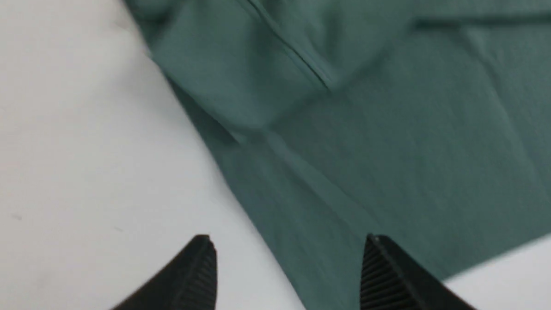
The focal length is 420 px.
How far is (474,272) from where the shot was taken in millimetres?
239

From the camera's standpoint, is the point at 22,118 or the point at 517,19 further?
the point at 22,118

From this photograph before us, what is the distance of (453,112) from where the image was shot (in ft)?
0.727

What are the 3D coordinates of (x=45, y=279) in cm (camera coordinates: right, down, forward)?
(-14.9, 8.1, 27.3)

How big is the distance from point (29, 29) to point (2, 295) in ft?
0.573

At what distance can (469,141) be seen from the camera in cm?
22.3

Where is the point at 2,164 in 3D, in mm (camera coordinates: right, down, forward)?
(-167, 6, 259)

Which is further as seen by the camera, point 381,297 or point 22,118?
point 22,118

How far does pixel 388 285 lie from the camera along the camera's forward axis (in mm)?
94

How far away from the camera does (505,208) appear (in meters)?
0.228

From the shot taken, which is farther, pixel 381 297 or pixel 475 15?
pixel 475 15

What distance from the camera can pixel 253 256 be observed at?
0.252 m

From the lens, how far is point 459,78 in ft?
0.717

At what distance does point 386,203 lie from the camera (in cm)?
23.5

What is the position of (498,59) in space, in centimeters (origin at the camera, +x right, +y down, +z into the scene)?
(11.5, -4.9, 21.5)

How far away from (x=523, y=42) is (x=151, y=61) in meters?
0.197

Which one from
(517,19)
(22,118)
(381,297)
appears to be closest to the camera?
(381,297)

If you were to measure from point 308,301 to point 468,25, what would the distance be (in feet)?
0.589

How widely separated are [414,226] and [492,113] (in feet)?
0.241

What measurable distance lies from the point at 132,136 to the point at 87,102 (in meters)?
0.032

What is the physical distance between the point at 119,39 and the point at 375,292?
0.655ft

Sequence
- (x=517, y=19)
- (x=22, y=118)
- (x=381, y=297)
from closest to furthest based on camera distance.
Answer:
(x=381, y=297)
(x=517, y=19)
(x=22, y=118)

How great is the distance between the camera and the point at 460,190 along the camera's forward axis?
229 millimetres
